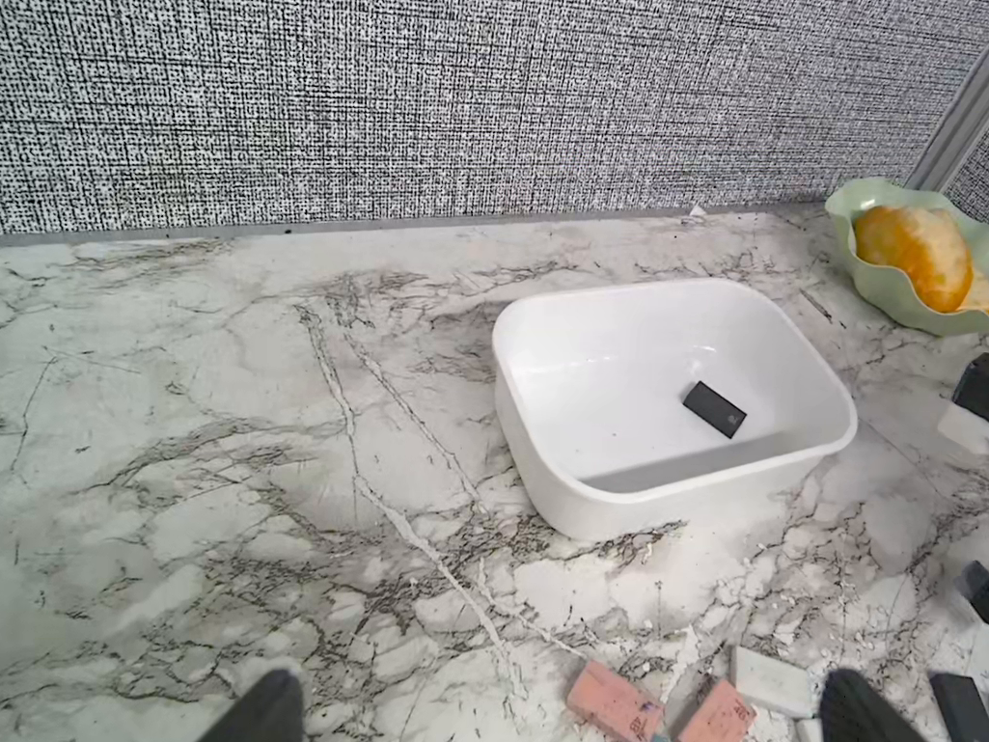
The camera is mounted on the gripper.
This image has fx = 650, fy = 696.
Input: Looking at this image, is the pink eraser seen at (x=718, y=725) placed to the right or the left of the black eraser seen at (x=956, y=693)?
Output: left
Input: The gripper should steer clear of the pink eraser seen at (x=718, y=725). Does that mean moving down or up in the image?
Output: up
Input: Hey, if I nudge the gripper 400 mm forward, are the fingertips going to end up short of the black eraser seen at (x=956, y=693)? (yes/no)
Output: no
